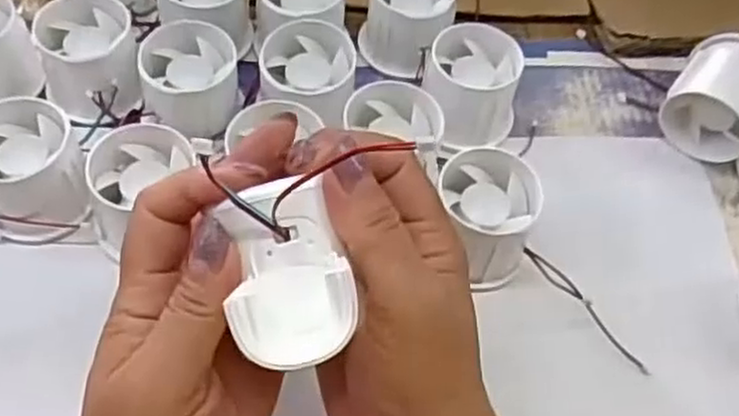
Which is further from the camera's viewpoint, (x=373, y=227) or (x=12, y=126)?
(x=12, y=126)

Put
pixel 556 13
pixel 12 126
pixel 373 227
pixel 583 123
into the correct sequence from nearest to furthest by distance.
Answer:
pixel 373 227 → pixel 12 126 → pixel 583 123 → pixel 556 13

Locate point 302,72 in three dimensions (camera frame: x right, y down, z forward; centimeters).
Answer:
(-3.6, -7.4, 40.8)

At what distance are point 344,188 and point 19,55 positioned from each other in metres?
0.26

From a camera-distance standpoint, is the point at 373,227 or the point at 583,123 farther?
the point at 583,123

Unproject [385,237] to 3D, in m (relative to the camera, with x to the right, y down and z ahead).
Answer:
(0.005, 0.010, 0.248)

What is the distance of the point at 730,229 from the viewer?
0.42 meters

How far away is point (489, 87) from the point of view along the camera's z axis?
15.98 inches

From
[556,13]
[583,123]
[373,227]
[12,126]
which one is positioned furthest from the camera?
[556,13]

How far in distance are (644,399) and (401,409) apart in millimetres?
167

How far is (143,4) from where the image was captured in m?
0.45

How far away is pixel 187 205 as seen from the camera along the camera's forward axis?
0.26 m

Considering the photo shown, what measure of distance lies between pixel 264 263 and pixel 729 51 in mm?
313

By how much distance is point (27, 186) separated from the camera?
1.164ft

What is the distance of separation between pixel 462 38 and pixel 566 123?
0.267 feet

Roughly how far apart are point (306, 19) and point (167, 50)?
0.254 ft

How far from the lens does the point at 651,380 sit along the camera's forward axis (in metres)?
0.37

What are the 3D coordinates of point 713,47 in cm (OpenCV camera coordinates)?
(19.8, -9.3, 43.5)

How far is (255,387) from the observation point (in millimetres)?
282

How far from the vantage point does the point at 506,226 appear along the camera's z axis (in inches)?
14.35

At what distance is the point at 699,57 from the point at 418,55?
0.530 ft

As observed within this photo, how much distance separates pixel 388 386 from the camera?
0.25 metres

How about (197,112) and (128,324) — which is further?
(197,112)
